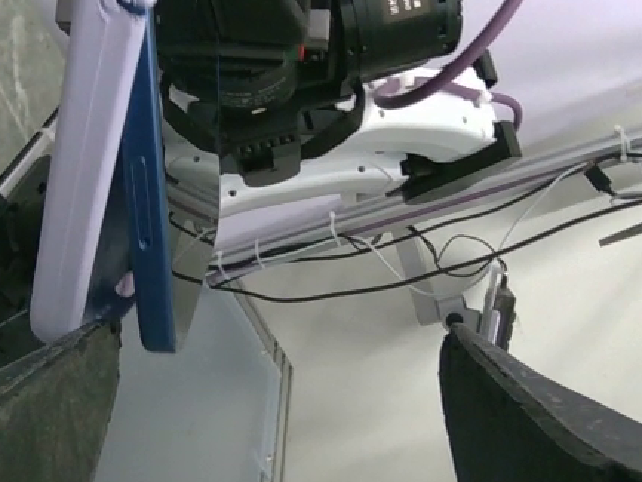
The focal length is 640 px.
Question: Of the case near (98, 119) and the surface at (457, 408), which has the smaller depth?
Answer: The case near (98, 119)

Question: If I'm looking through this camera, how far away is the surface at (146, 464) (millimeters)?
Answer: 602 millimeters

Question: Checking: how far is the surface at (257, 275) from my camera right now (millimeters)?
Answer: 919 millimeters

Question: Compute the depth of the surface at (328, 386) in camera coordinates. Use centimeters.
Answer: 130.8 centimeters

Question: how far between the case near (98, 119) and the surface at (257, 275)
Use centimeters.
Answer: 81.6 centimeters

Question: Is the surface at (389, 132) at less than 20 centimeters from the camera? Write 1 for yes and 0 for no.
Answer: 0

